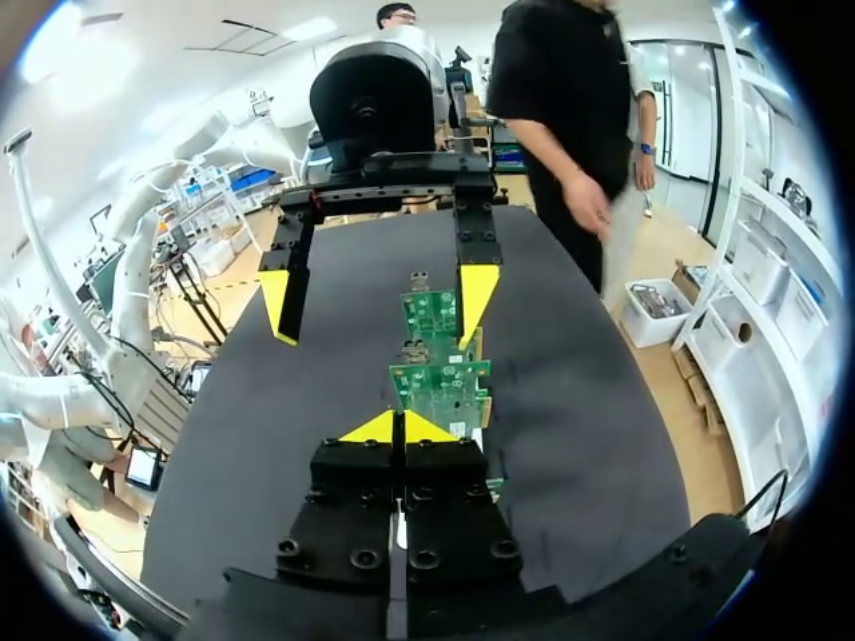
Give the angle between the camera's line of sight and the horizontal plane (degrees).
43
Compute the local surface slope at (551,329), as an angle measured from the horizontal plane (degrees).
0
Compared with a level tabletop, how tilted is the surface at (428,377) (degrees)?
81
